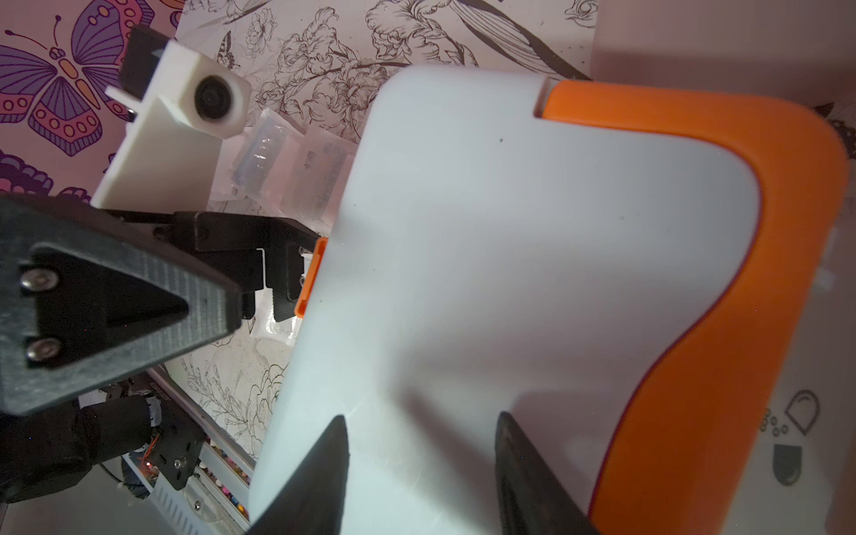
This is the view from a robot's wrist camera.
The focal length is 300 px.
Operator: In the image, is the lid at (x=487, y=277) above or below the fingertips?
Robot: above
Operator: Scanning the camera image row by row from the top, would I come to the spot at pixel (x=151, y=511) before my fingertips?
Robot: no
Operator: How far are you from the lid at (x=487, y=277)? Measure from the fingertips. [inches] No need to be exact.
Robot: approx. 2 inches
